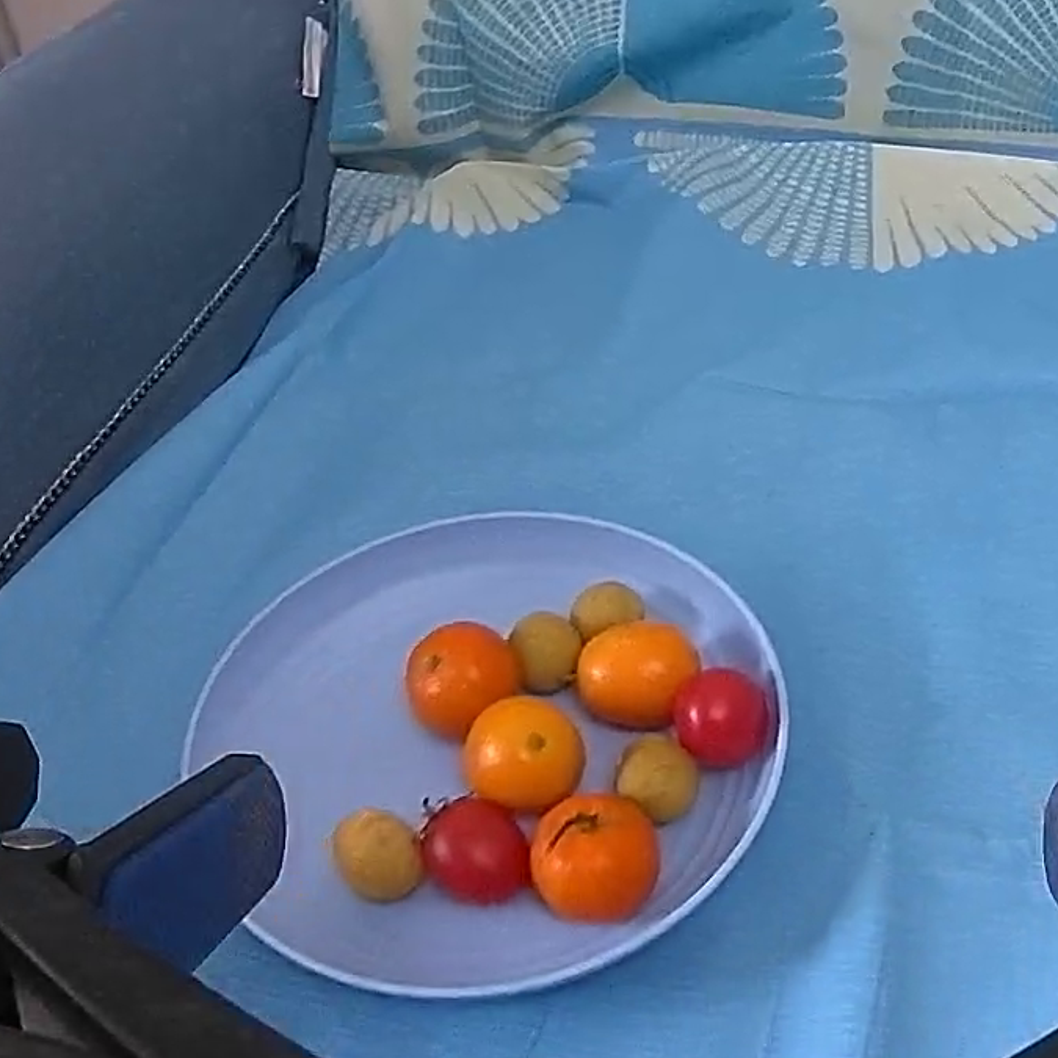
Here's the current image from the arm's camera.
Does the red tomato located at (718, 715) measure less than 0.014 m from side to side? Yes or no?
No
